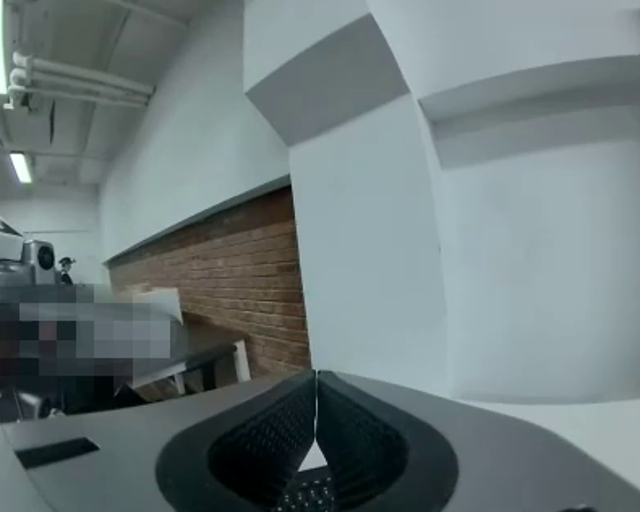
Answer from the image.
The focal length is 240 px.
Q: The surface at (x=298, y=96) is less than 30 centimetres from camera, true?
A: no
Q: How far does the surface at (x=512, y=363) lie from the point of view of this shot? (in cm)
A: Maybe 53.9 centimetres.
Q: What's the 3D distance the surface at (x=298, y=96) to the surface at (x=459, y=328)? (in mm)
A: Estimated: 776 millimetres.
